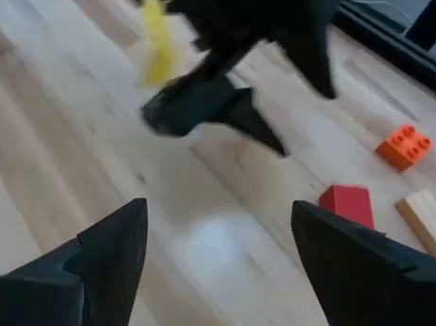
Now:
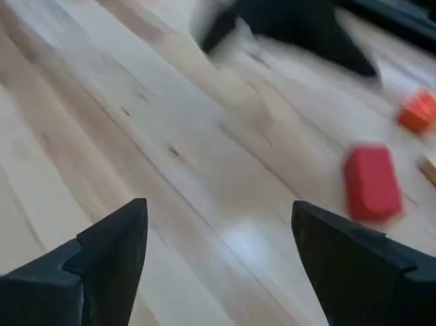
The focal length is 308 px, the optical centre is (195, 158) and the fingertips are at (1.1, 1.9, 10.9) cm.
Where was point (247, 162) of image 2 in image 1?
[215, 190]
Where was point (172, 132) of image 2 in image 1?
[139, 155]
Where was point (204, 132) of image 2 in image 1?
[173, 155]
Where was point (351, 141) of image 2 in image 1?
[327, 171]
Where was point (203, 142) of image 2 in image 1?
[172, 166]
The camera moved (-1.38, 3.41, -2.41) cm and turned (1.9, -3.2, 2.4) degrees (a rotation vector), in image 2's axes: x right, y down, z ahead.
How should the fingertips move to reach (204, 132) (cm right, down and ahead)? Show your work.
Match in image 1: (173, 155)
Lens distortion: small
Without the rotation = (173, 155) rotated by (-1.9, 3.2, -2.4) degrees = (190, 166)
Shift in y = 166 - 132 = 34 px
Pixels from centre = 166 - 158 = 8 px
Depth = (focal length · move down - pixels from centre · move ahead) / shift = (308 · 3.41 - 8 · (-2.41)) / 34 = (1050.28 - (-19.28)) / 34 = 1069.56 / 34 = 31.5 cm
Right of the camera = (x - centre x) · depth / focal length = (204 - 195) · 31.5 / 308 = 0.9 cm
Down from the camera = (y - centre y) · depth / focal length = (132 - 158) · 31.5 / 308 = -2.7 cm
From the fingertips = (right, down, depth) - fingertips = (0.9, -2.7, 31.5) - (1.1, 1.9, 10.9) = (-0.2, -4.6, 20.6) cm
If I closed now, would that point be between the fingertips? no
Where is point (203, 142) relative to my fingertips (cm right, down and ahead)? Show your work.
Match in image 1: (172, 166)
Lens distortion: small
Without the rotation = (172, 166) rotated by (-1.9, 3.2, -2.4) degrees = (190, 177)
Shift in y = 177 - 142 = 35 px
Pixels from centre = 177 - 158 = 19 px
Depth = (focal length · move down - pixels from centre · move ahead) / shift = (308 · 3.41 - 19 · (-2.41)) / 35 = (1050.28 - (-45.79)) / 35 = 1096.07 / 35 = 31.3 cm
Right of the camera = (x - centre x) · depth / focal length = (203 - 195) · 31.3 / 308 = 0.8 cm
Down from the camera = (y - centre y) · depth / focal length = (142 - 158) · 31.3 / 308 = -1.6 cm
From the fingertips = (right, down, depth) - fingertips = (0.8, -1.6, 31.3) - (1.1, 1.9, 10.9) = (-0.3, -3.5, 20.4) cm
If I closed now, would that point be between the fingertips? no
